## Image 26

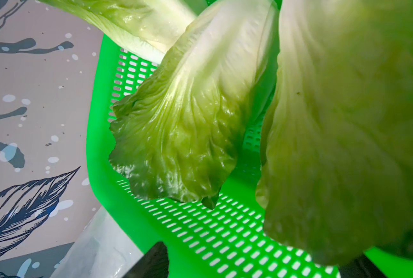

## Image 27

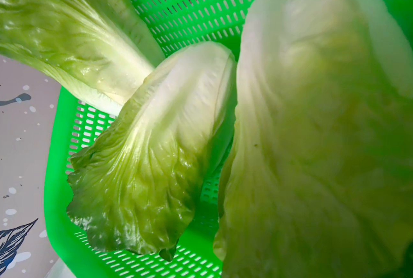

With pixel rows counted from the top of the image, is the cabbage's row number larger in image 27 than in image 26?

yes

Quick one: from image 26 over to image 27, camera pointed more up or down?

up

